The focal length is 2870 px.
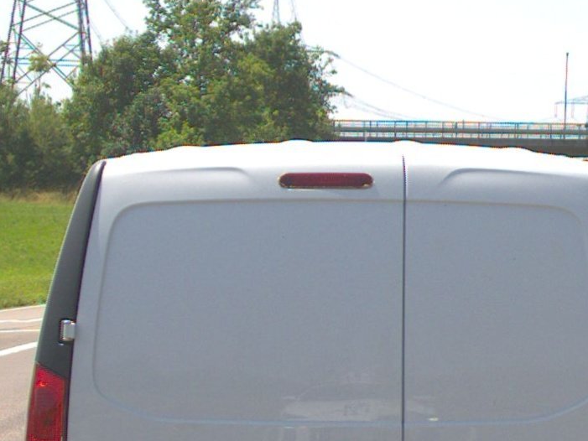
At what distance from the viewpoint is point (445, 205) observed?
710 centimetres

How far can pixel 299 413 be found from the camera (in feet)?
23.2

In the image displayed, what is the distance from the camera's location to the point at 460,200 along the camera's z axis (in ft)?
23.4

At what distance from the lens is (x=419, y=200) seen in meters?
7.15
